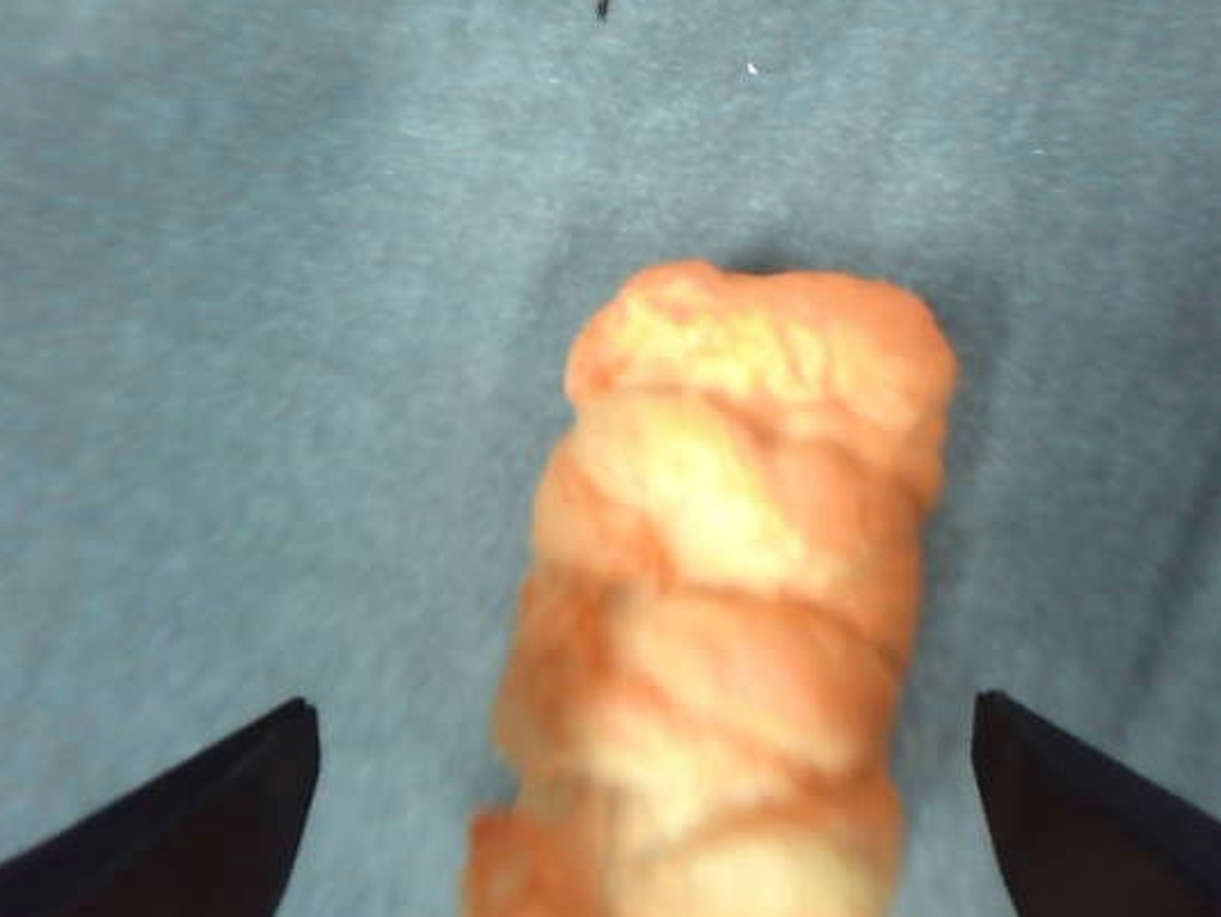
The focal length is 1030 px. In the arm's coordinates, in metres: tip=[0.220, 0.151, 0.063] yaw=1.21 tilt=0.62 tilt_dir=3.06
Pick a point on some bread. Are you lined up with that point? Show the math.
Bread: pixel (716, 643)
Spot straight below the gripper: (664, 728)
Offset right in the picture: about 0.006 m
Offset up in the picture: about 0.011 m
Picture right, in the arm's axes = (cos(yaw), sin(yaw)) = (cos(1.21), sin(1.21)) = (0.353, 0.936)
Picture up, in the arm's axes = (-sin(yaw), cos(yaw)) = (-0.936, 0.353)
Move = offset right * picture right + offset up * picture up = 0.006 * (0.353, 0.936) + 0.011 * (-0.936, 0.353) = (-0.008, 0.009) m
Goal = tip + move = (0.220, 0.151) + (-0.008, 0.009) = (0.212, 0.160) m
Length of the move = sqrt((-0.008)^2 + 0.009^2) = 0.012 m
Lined up (within 0.02 m)? 0.012 < 0.02, so yes
